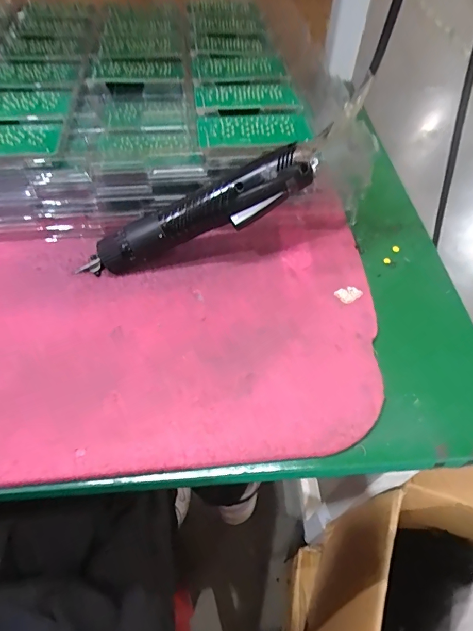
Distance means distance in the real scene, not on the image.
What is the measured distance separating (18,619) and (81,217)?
36.8cm

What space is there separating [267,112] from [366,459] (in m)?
0.330

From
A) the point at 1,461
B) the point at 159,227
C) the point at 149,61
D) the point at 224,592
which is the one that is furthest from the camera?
the point at 224,592

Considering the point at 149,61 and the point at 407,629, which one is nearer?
the point at 149,61

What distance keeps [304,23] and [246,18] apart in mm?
776

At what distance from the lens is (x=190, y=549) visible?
3.143ft

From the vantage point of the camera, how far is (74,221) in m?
0.398

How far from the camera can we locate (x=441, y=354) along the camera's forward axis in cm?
35.1

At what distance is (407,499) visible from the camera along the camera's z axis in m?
0.549

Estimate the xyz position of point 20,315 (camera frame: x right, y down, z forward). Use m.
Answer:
(-0.188, 0.000, 0.362)

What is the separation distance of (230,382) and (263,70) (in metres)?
0.350

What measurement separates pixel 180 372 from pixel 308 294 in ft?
0.427

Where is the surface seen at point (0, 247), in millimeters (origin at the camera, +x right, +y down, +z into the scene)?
(-229, -66, 405)

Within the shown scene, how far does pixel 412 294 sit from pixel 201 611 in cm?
83.7

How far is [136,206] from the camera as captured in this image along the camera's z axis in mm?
388

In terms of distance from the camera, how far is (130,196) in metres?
0.386

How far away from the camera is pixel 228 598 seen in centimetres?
93.2

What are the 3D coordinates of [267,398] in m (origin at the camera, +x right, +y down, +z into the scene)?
(0.024, 0.063, 0.315)

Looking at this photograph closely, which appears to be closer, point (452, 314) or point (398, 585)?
point (452, 314)

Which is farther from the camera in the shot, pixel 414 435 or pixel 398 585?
pixel 398 585

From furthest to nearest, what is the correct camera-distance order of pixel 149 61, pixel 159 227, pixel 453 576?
pixel 453 576 > pixel 149 61 > pixel 159 227

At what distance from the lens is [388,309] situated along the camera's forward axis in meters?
0.370

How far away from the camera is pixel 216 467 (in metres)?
0.290
